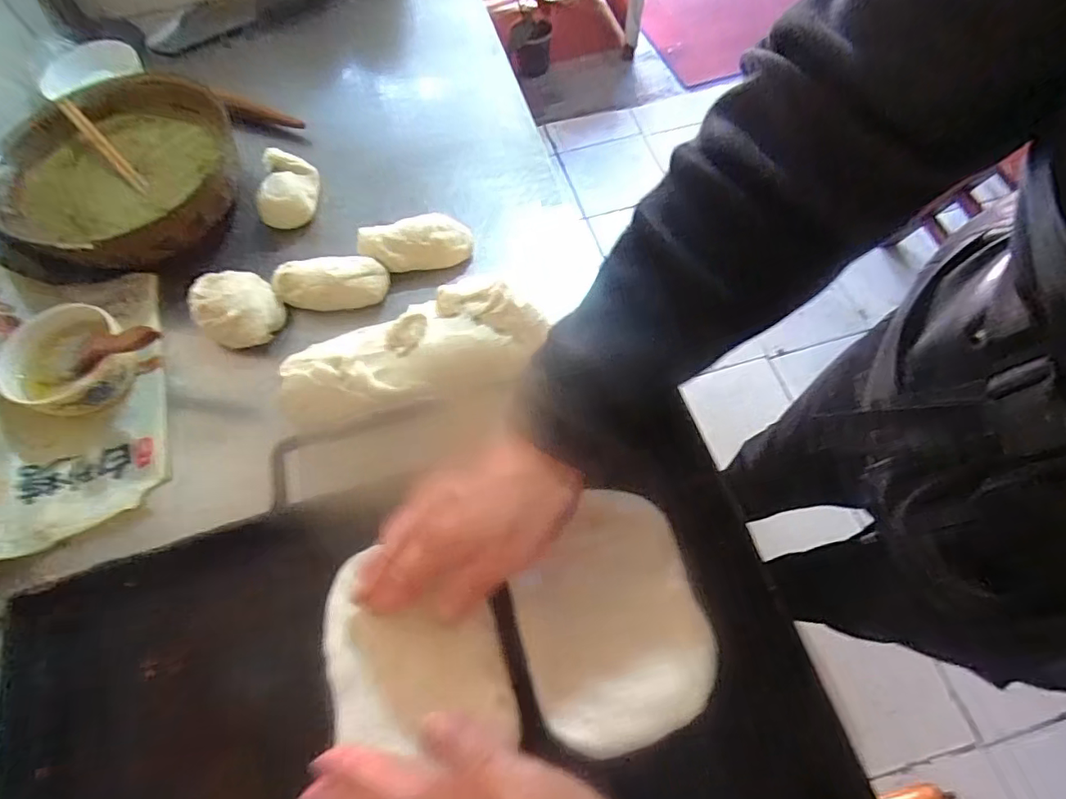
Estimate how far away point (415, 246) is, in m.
0.543
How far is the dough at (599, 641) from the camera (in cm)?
35.5
